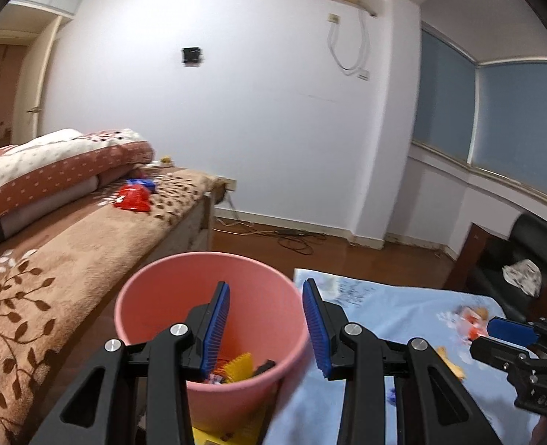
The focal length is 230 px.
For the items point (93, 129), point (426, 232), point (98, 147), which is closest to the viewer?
point (98, 147)

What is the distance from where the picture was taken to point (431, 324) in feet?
0.952

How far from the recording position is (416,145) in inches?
64.00

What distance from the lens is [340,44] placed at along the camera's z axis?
1287 millimetres

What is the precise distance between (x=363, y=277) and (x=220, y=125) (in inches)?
56.92

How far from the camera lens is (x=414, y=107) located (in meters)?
1.337

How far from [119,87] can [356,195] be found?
2.195m

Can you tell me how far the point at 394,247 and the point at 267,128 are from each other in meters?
1.494

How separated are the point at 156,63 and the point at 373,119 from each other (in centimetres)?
176.3

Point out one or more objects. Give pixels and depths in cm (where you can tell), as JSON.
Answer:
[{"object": "black seat", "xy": [537, 239]}, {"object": "white crumpled cloth", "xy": [522, 276]}, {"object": "crumpled red snack bag", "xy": [133, 200], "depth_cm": 45.2}, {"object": "folded red-and-white dotted quilt", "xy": [49, 168]}, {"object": "round pink plastic bin", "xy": [176, 299], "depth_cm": 30.8}]

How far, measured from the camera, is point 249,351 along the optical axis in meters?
0.352

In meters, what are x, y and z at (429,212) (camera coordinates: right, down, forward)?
(1.536, -0.105, 1.869)

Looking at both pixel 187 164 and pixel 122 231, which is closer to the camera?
pixel 122 231

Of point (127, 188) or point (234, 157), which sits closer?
point (127, 188)

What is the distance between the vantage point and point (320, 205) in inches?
69.74

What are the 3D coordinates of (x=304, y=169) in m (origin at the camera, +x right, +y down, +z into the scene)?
(0.228, -0.398, 1.668)

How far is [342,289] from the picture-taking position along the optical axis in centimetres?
35.1

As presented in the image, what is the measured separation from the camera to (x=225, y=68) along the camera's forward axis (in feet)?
4.512
